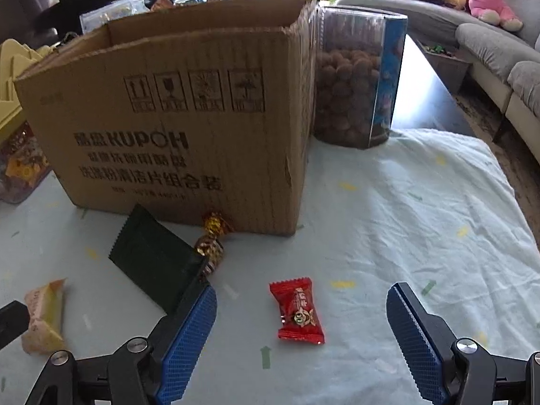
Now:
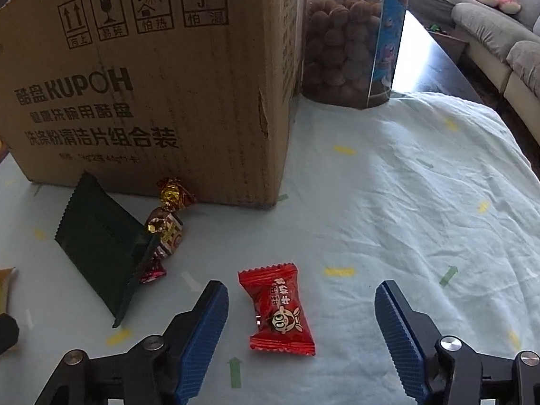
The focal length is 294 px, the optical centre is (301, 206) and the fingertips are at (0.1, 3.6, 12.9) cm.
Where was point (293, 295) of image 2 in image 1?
[309, 300]
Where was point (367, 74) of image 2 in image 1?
[368, 120]
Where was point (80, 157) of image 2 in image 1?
[132, 191]
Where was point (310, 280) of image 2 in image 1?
[321, 290]
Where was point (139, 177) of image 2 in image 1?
[186, 210]
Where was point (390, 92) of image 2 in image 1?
[389, 132]
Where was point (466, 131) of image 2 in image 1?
[453, 165]
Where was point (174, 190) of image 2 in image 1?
[216, 221]
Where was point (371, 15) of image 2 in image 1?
[372, 69]
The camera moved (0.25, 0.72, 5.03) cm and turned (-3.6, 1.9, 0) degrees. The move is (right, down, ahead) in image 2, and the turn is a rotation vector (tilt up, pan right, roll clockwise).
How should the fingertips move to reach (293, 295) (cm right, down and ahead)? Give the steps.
In image 1: (309, 300)
Lens distortion: too large to triangulate
Depth by eye ≈ 12.2 cm
Right of the camera = (x − centre x) × depth / focal length = (293 − 301) × 12.2 / 294 = -0.3 cm
Down from the camera = (y − centre y) × depth / focal length = (295 − 206) × 12.2 / 294 = 3.7 cm
From the fingertips = (right, down, depth) − fingertips = (-0.3, 3.7, 12.2) − (0.1, 3.6, 12.9) = (-0.4, 0.1, -0.7) cm
Between the fingers? yes
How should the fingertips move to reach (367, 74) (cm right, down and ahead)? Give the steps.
In image 1: (368, 120)
Lens distortion: too large to triangulate
Depth by eye ≈ 22.1 cm
Right of the camera ≈ 5.4 cm
Down from the camera ≈ -10.9 cm
From the fingertips = (right, down, depth) − fingertips = (5.4, -10.9, 22.1) − (0.1, 3.6, 12.9) = (5.3, -14.5, 9.2) cm
Between the fingers? no
